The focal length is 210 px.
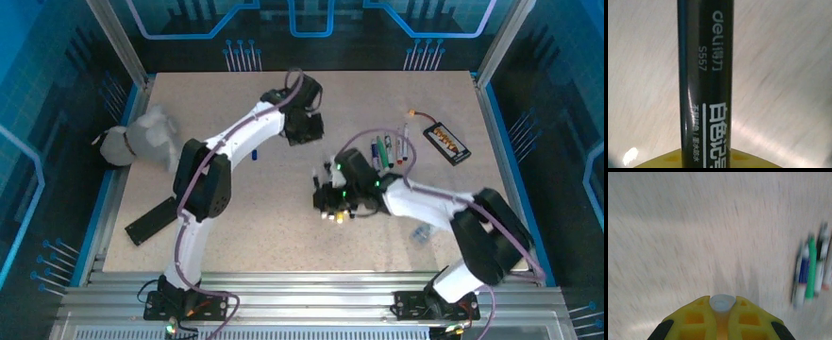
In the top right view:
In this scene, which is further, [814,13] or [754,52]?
[754,52]

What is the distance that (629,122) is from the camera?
0.805 feet

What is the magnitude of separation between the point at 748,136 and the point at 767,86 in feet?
0.131

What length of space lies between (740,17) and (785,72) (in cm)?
4.9

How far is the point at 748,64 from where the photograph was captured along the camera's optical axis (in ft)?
0.496

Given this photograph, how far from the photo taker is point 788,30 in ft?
0.437

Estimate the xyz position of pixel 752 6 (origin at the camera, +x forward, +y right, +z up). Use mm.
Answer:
(145, 22, 53)

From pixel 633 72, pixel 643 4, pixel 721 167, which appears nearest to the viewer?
pixel 721 167

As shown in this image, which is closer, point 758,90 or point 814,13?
point 814,13

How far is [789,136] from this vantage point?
140mm

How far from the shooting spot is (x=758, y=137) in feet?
0.499

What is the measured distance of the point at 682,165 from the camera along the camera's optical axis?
64 millimetres

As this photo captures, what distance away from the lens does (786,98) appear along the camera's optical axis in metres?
0.138

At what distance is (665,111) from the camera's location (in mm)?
207

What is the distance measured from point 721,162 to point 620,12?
0.763 ft

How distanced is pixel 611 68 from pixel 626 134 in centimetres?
8.4

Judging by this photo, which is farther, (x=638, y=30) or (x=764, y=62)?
(x=638, y=30)

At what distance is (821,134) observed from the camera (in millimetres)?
129

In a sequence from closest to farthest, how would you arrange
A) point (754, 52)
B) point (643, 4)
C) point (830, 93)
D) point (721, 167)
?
point (721, 167) < point (830, 93) < point (754, 52) < point (643, 4)

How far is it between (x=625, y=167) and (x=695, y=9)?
27.0cm

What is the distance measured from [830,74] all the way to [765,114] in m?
0.047

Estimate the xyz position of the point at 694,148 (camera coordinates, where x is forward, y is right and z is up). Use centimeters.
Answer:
(5.9, -0.7, -1.8)

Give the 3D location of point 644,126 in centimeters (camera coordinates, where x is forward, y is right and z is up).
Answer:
(22.9, -8.4, -4.7)
